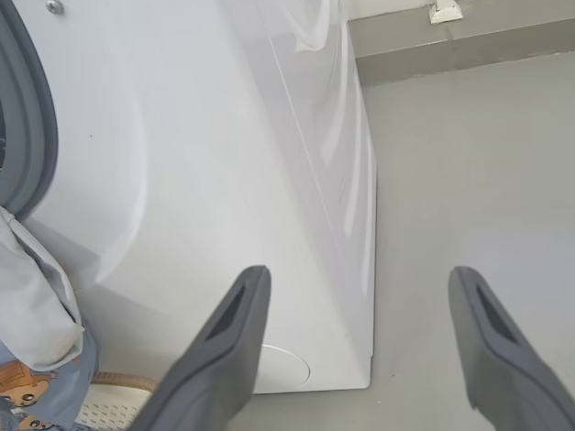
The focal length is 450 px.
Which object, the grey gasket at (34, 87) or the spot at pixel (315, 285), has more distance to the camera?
The spot at pixel (315, 285).
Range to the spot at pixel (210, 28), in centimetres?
~22.8 cm.
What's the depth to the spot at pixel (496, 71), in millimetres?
~891 mm.
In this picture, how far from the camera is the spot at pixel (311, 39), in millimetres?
~377 mm.
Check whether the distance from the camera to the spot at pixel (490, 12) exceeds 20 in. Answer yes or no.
Yes.
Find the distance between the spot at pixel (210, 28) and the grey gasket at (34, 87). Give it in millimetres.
~133 mm.
